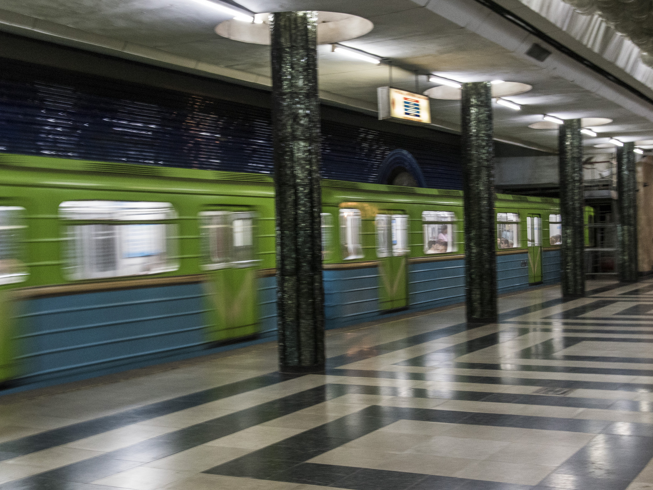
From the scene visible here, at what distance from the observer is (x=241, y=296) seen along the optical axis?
984 cm

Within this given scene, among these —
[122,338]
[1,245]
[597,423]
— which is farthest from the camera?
[122,338]

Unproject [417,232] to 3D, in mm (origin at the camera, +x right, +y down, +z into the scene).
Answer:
(1701, -232, 13842)

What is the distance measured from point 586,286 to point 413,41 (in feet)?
40.7

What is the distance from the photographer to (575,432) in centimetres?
526

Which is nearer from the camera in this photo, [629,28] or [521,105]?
[629,28]

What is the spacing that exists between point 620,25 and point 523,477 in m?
5.78

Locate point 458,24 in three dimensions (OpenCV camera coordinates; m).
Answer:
(1.56, -2.60, 8.75)

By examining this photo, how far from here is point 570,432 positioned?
17.3ft

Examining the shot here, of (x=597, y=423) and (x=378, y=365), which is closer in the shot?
(x=597, y=423)

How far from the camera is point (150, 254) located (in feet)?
27.9

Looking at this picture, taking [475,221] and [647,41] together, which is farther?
[475,221]

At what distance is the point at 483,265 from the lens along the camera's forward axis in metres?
12.3

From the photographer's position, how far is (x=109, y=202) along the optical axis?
26.2 feet

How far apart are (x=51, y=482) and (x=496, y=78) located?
9.47 metres

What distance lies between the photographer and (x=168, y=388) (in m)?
7.41

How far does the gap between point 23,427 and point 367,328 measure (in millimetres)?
6418

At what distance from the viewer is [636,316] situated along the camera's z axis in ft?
41.4

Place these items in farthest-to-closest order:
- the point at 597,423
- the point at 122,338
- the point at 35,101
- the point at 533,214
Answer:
the point at 533,214 > the point at 35,101 > the point at 122,338 > the point at 597,423

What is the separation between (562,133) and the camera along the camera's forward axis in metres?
16.8

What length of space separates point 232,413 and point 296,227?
2.48 meters

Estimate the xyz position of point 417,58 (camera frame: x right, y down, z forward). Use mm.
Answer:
(1291, -2636, 10509)

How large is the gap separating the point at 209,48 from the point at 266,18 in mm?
1413
